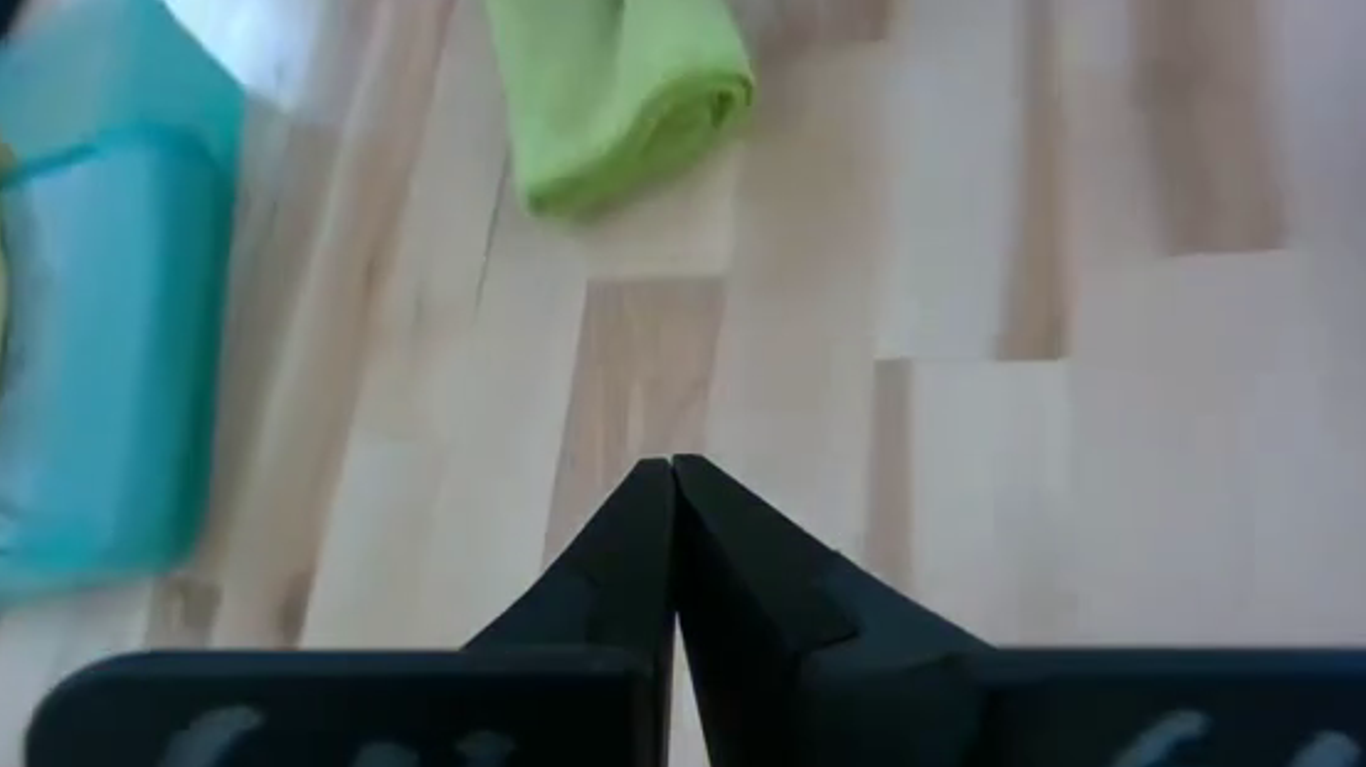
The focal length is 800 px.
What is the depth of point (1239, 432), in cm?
17.0
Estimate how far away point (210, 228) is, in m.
0.34
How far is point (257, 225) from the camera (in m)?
0.35
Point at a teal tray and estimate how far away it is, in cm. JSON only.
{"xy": [109, 102], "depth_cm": 32.9}
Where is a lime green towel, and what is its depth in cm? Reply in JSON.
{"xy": [620, 45], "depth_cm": 25.5}
